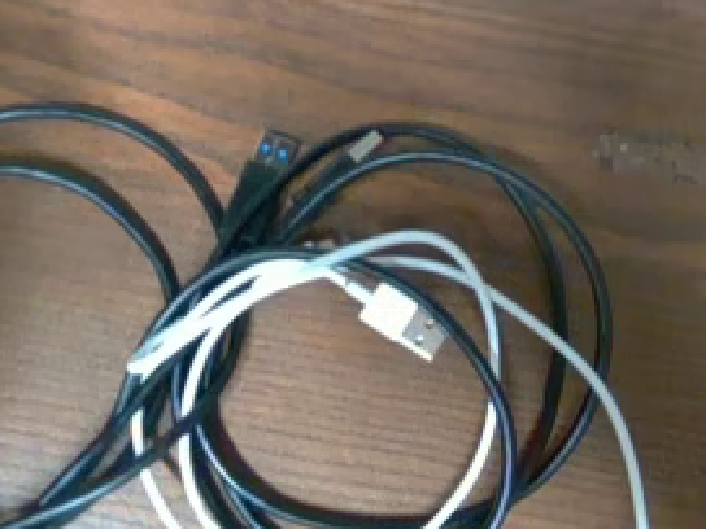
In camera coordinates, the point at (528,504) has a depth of 0.285 meters.
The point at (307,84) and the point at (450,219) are 0.072 meters apart.
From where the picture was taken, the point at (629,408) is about 0.297 meters away.
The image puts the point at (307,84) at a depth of 0.314 meters.
